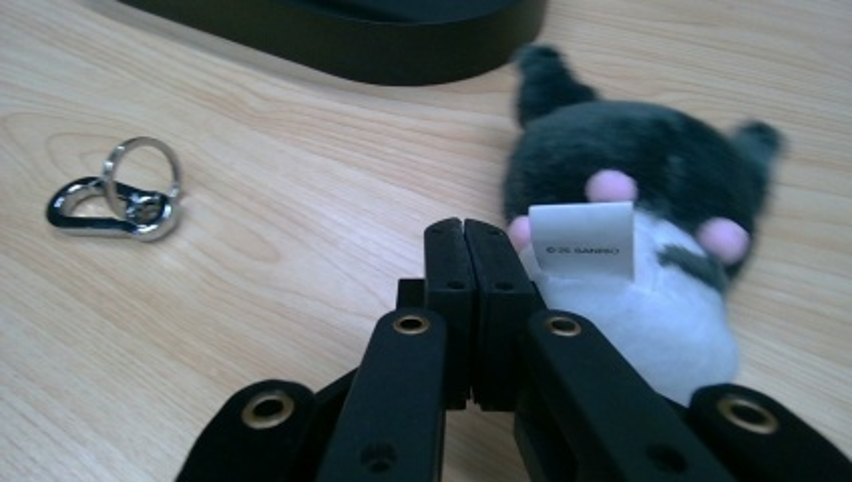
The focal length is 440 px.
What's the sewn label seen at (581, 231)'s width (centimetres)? About 1.5 centimeters
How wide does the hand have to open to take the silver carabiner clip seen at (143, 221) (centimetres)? About 4.0 centimeters
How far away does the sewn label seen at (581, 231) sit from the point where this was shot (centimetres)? About 8.9 centimeters
